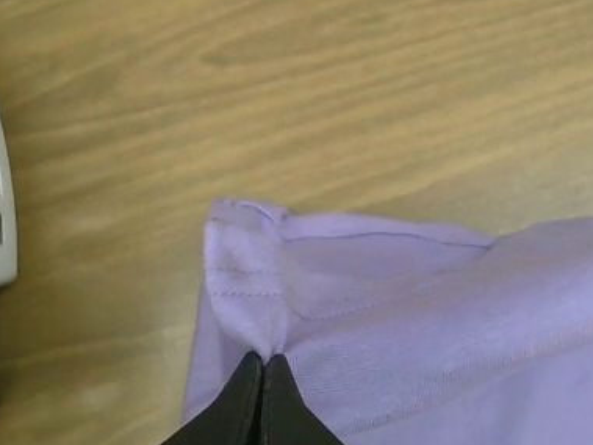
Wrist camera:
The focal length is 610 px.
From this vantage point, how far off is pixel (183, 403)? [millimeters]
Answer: Pixel (183, 403) sits about 276 millimeters away.
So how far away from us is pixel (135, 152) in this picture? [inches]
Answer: I'd say 11.5 inches.
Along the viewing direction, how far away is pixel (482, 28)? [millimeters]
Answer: 297 millimeters, roughly.
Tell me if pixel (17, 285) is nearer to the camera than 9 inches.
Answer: no
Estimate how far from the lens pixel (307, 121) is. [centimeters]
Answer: 29.3 centimeters, roughly.
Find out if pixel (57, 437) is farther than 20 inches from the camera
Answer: no
